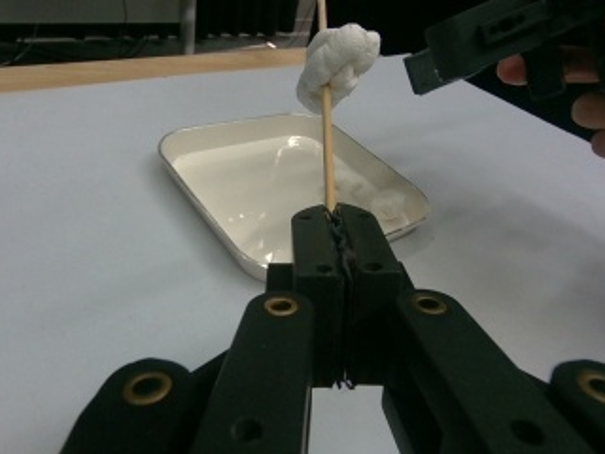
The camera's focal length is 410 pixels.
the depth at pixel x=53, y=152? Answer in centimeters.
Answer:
Depth: 27.3 centimeters.
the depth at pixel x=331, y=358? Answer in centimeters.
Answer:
Depth: 6.9 centimeters.
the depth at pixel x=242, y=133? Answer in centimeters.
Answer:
Depth: 32.4 centimeters.
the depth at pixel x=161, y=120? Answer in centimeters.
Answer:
Depth: 33.3 centimeters.
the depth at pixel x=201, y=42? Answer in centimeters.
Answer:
Depth: 214.4 centimeters.
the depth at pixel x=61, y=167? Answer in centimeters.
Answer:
Depth: 26.4 centimeters.
